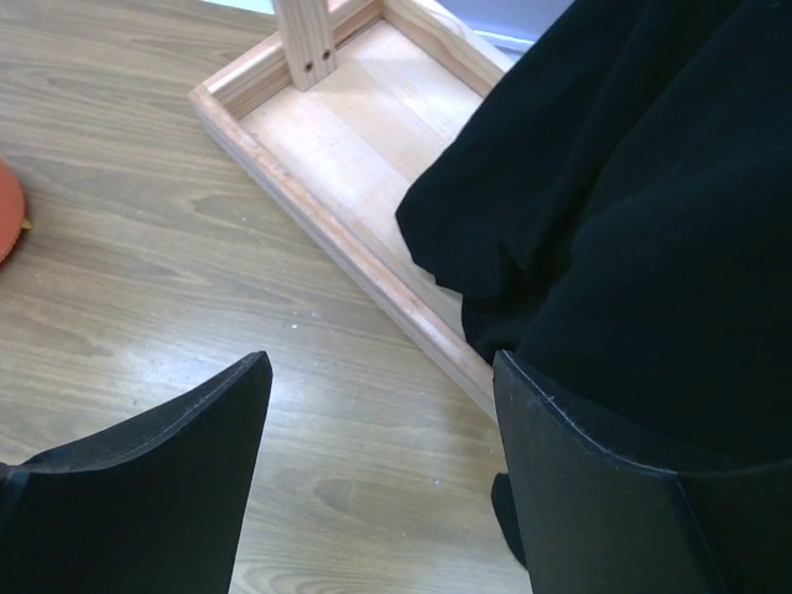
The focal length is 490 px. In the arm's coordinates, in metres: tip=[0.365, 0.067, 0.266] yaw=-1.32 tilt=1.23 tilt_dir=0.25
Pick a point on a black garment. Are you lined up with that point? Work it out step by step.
Black garment: pixel (639, 322)
Where the gripper would land if it went straight down: (390, 436)
Offset right in the image: about 0.082 m
Offset up in the image: about 0.012 m
Image right, in the arm's axes = (cos(yaw), sin(yaw)) = (cos(-1.32), sin(-1.32)) = (0.248, -0.969)
Image up, in the arm's axes = (-sin(yaw), cos(yaw)) = (0.969, 0.248)
Move = offset right * image right + offset up * image up = 0.082 * (0.248, -0.969) + 0.012 * (0.969, 0.248) = (0.032, -0.076) m
Target = tip + move = (0.365, 0.067) + (0.032, -0.076) = (0.397, -0.009) m
Distance to move = sqrt(0.032^2 + (-0.076)^2) = 0.082 m
Lined up (within 0.02 m)? 0.082 >= 0.02, so no
